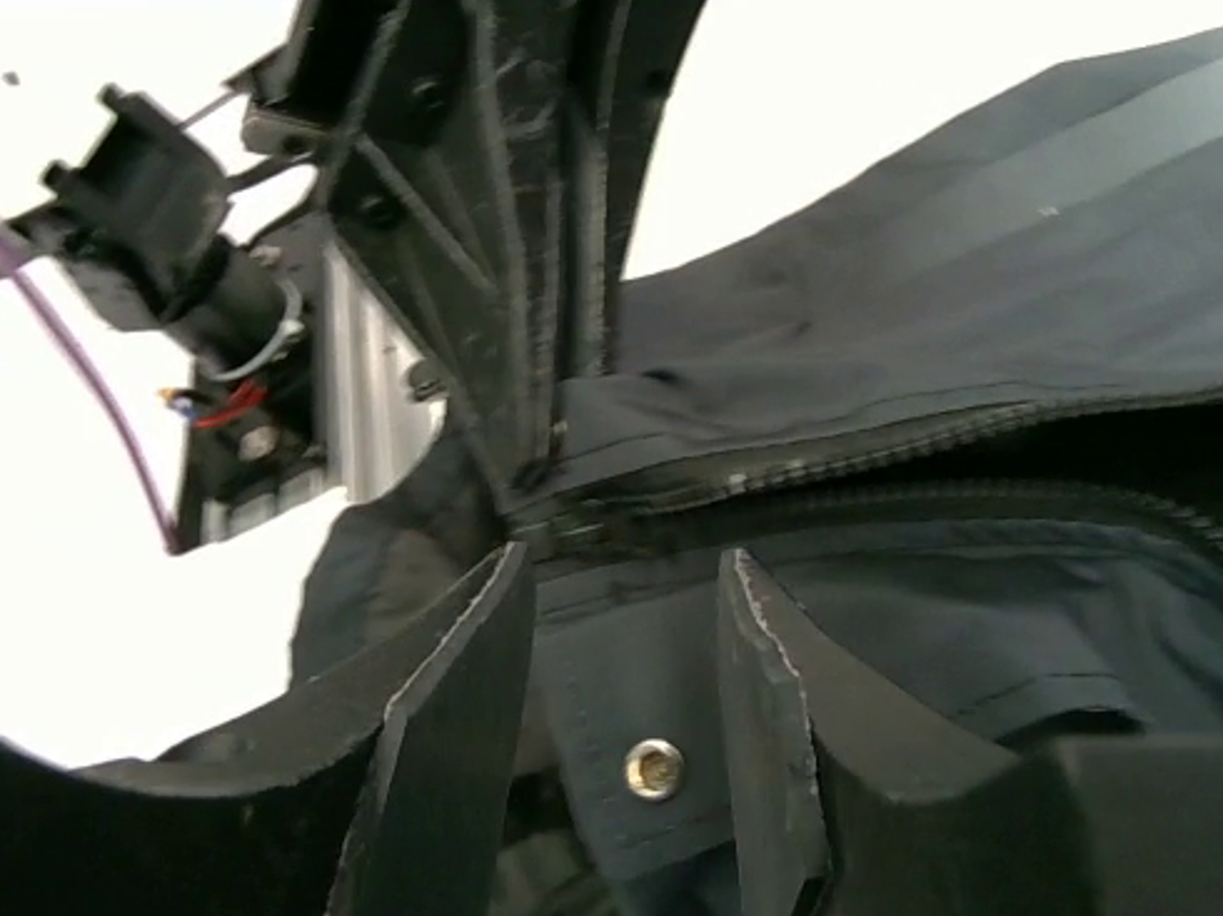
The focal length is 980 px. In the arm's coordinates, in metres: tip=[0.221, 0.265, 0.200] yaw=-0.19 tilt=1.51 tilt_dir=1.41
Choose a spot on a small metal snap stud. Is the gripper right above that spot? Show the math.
Small metal snap stud: pixel (652, 767)
Going straight down, the gripper lands at: (881, 854)
Error right in the image ≈ -0.016 m
Error up in the image ≈ -0.013 m, after correcting for the viewing angle (in raw pixels, the point is above the landing spot)
Image right, in the arm's axes = (cos(yaw), sin(yaw)) = (cos(-0.19), sin(-0.19)) = (0.982, -0.189)
Image up, in the arm's axes = (-sin(yaw), cos(yaw)) = (0.189, 0.982)
Move = error right × image right + error up × image up = -0.016 × (0.982, -0.189) + (-0.013) × (0.189, 0.982) = (-0.018, -0.010) m
Goal = tip + move = (0.221, 0.265) + (-0.018, -0.010) = (0.203, 0.255) m
Distance to move = √((-0.018)² + (-0.010)²) = 0.021 m
Lined up (within 0.02 m)? 0.021 ≥ 0.02, so no
